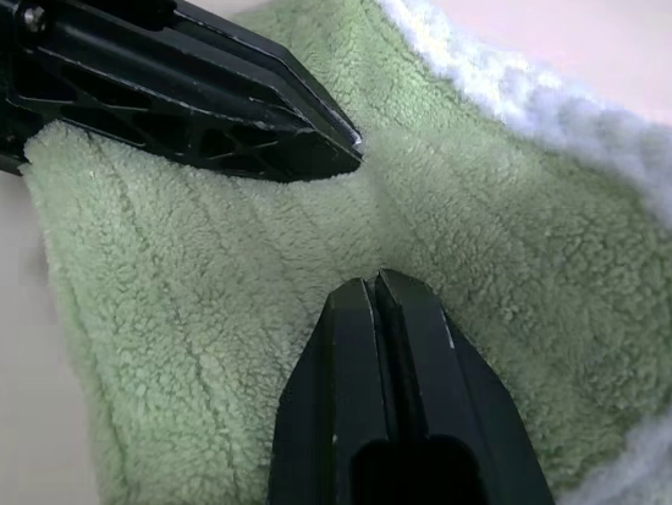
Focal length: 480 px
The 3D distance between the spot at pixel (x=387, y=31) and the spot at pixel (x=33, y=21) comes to 0.077 m.
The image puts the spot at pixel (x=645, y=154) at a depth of 0.087 m.
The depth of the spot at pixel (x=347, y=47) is 0.122 m.
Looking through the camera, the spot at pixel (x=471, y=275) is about 0.089 m away.
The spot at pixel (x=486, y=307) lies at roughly 0.085 m from the camera.
